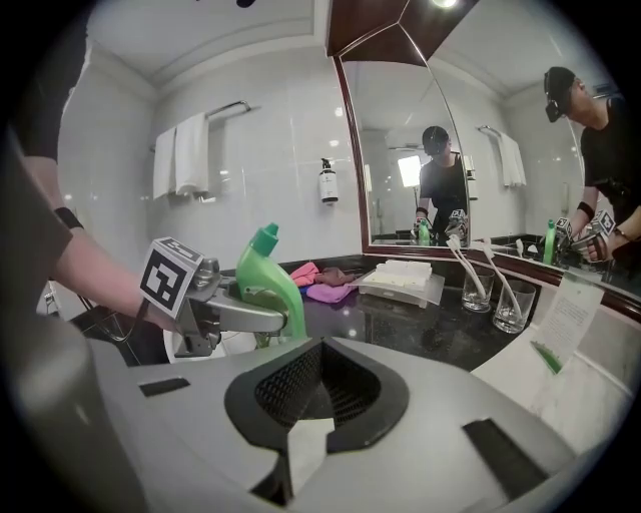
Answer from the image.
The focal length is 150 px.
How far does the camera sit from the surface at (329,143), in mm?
~547 millimetres
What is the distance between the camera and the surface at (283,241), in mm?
~621 millimetres
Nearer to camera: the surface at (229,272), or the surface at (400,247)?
the surface at (400,247)
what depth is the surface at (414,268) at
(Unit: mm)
~437 millimetres
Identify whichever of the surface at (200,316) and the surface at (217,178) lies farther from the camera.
the surface at (217,178)
